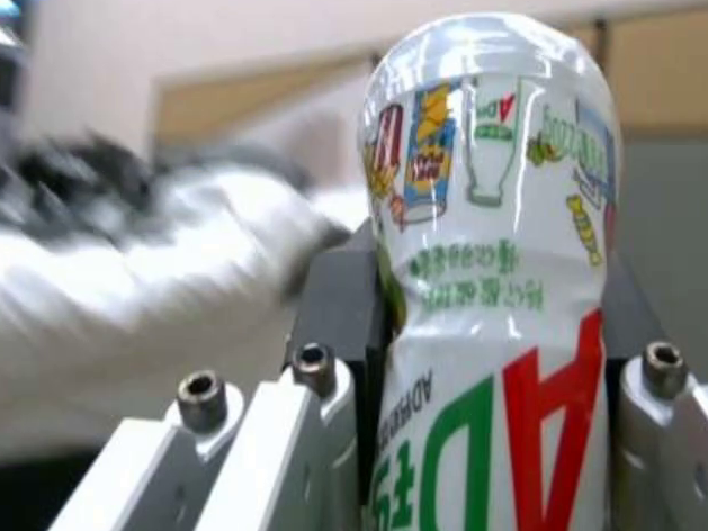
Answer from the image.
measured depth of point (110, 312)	0.846 meters
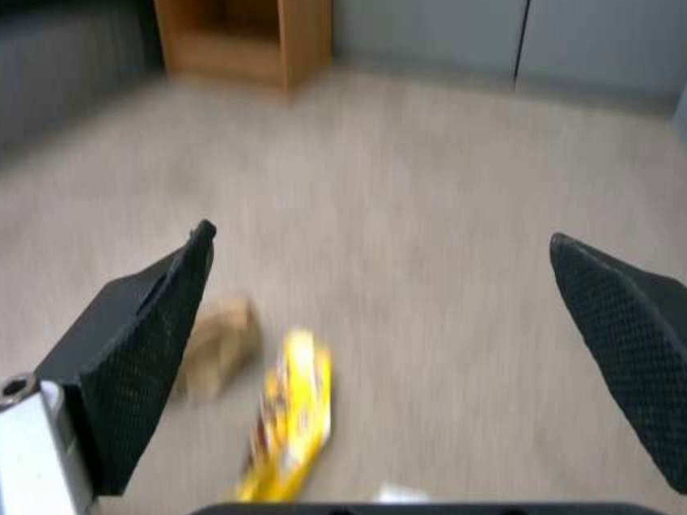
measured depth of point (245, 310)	0.456 meters
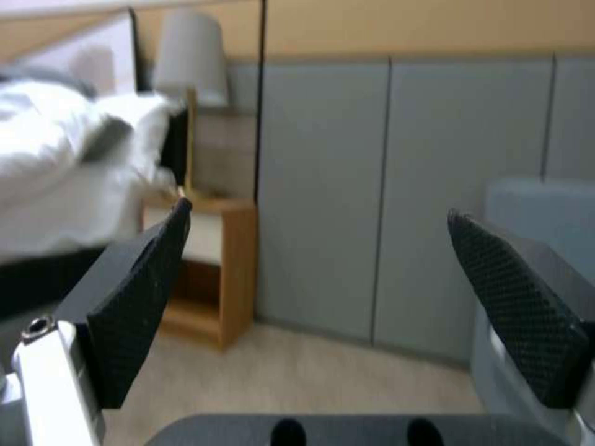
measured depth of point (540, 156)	1.083 meters
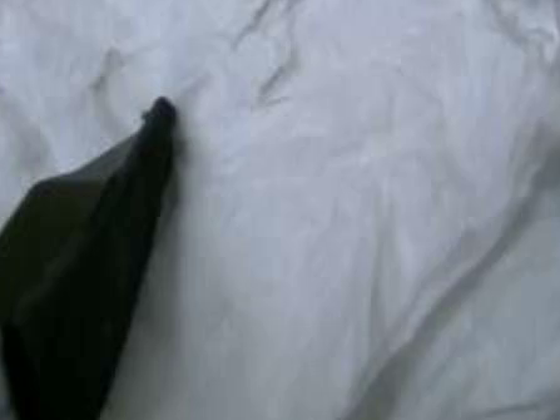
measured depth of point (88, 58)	0.143 meters
